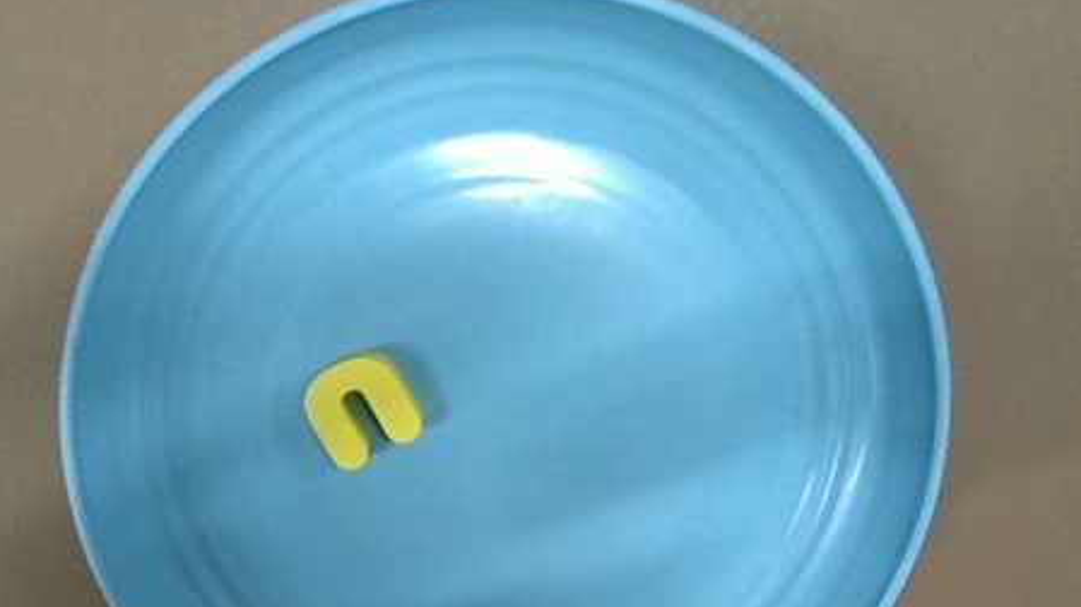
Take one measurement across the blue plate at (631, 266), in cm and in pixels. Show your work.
Actual size ≈ 19.4 cm
Edge pixels: (61, 401), (947, 401)
Size in the image = 947 - 61 = 886 px
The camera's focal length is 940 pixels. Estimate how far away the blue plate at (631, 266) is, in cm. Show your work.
Distance from the camera = focal length × actual size / size in the image = 940 × 19.4 / 886 = 20.6 cm
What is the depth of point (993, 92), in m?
0.22
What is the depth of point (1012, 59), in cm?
21.5
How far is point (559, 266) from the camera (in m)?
0.22
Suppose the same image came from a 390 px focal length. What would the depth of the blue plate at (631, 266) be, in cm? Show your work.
Distance from the camera = focal length × actual size / size in the image = 390 × 19.4 / 886 = 8.5 cm
